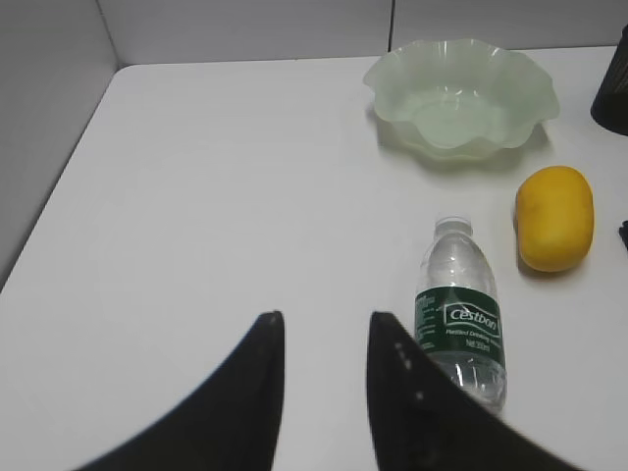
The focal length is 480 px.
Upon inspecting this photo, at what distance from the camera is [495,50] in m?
0.602

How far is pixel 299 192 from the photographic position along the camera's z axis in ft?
1.661

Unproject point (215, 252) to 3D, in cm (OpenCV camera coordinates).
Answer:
(-9.3, 3.3, 45.4)

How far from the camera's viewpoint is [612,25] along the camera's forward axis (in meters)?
0.673

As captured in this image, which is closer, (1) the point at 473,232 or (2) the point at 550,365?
(2) the point at 550,365

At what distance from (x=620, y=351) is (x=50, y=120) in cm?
57.8

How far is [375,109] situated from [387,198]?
0.104m

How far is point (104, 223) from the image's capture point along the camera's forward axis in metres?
0.486

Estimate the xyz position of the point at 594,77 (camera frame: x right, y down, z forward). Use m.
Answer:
(0.367, -0.185, 0.639)

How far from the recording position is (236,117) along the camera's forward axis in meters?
0.603

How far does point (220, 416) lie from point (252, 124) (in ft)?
1.779

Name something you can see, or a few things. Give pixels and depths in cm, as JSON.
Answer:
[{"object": "plate", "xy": [461, 92], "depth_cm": 61.3}, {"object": "bottle", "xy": [461, 318], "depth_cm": 33.8}]

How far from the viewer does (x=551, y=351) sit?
14.80 inches

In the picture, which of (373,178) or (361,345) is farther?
(373,178)

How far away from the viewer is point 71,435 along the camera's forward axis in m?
0.344

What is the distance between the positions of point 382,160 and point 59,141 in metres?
0.359

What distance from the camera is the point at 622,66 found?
1.709 feet

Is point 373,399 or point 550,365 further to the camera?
point 550,365
